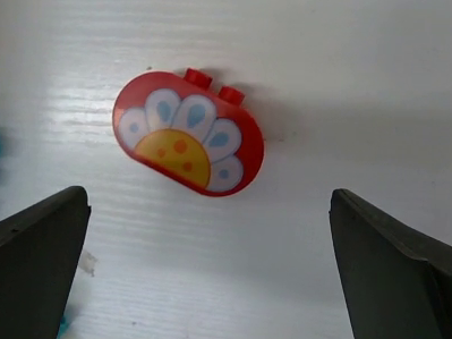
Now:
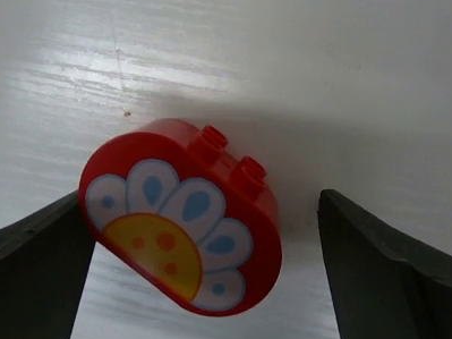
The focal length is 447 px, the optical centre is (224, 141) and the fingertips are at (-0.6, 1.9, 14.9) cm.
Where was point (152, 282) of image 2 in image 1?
[176, 180]
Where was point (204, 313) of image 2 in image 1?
[217, 195]
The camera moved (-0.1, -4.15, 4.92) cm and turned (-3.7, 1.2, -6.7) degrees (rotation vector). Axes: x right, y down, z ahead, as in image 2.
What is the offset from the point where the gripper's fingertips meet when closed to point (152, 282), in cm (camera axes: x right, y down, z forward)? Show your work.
Same point in image 1: (176, 180)
Lens distortion: small
Corrected for the turn = (176, 180) rotated by (3.7, -1.2, 6.7) degrees = (164, 145)
Parallax in y = 145 - 282 = -137 px
Pixels from centre = 145 - 141 = 4 px
Depth = (focal length × move down - pixels from centre × move ahead) / parallax = (447 × (-4.15) - 4 × 4.92) / (-137) = (-1855.05 - 19.68) / (-137) = -1874.73 / (-137) = 13.7 cm
Right of the camera = (x - centre x) × depth / focal length = (152 - 224) × 13.7 / 447 = -2.2 cm
Down from the camera = (y - centre y) × depth / focal length = (282 - 141) × 13.7 / 447 = 4.3 cm
From the fingertips = (right, down, depth) - fingertips = (-2.2, 4.3, 13.7) - (-0.6, 1.9, 14.9) = (-1.6, 2.4, -1.2) cm
If I closed now, would that point be between the fingertips? maybe
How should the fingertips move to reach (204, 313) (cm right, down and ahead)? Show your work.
Same point in image 1: (217, 195)
Lens distortion: small
Corrected for the turn = (217, 195) rotated by (3.7, -1.2, 6.7) degrees = (203, 164)
Parallax in y = 164 - 313 = -149 px
Pixels from centre = 164 - 141 = 23 px
Depth = (focal length × move down - pixels from centre × move ahead) / parallax = (447 × (-4.15) - 23 × 4.92) / (-149) = (-1855.05 - 113.16) / (-149) = -1968.21 / (-149) = 13.2 cm
Right of the camera = (x - centre x) × depth / focal length = (204 - 224) × 13.2 / 447 = -0.6 cm
Down from the camera = (y - centre y) × depth / focal length = (313 - 141) × 13.2 / 447 = 5.1 cm
From the fingertips = (right, down, depth) - fingertips = (-0.6, 5.1, 13.2) - (-0.6, 1.9, 14.9) = (0.0, 3.2, -1.7) cm
If I closed now, would that point be between the fingertips? maybe
